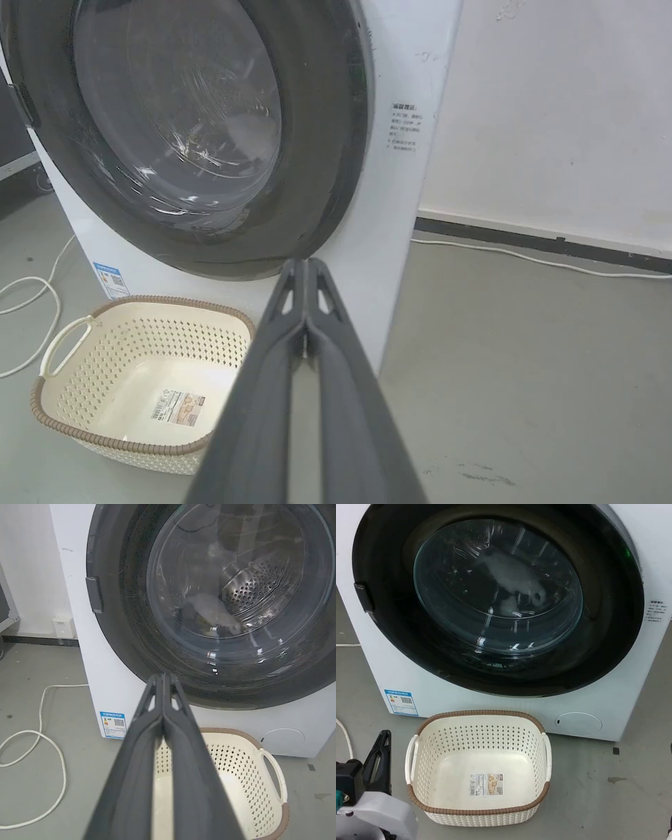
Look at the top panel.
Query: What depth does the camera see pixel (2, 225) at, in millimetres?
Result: About 988 millimetres.
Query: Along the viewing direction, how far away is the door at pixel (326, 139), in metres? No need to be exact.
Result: Depth: 0.33 metres.
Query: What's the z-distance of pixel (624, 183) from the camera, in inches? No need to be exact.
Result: 33 inches, roughly.
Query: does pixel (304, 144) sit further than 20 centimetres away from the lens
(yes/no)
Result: yes
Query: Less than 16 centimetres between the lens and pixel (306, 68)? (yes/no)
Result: no
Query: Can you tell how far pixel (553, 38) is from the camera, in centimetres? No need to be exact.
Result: It's 71 centimetres away.
